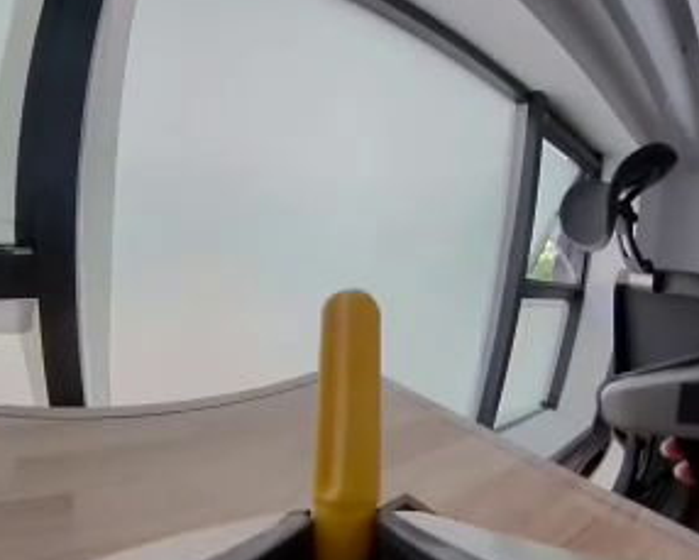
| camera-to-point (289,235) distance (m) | 1.02 |
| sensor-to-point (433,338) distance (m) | 1.45 |
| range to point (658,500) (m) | 0.54 |
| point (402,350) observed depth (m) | 1.35 |
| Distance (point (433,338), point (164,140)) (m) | 1.16 |
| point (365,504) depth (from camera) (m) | 0.09 |
